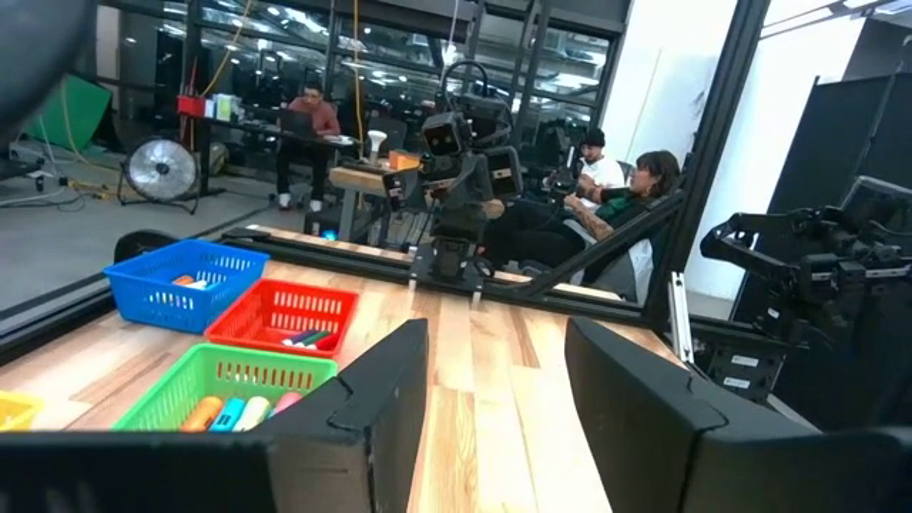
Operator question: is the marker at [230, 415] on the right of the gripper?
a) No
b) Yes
a
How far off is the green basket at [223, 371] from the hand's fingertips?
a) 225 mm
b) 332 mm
b
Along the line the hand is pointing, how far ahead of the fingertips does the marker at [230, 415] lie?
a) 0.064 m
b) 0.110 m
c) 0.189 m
c
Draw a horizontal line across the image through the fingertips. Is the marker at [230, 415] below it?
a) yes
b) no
a
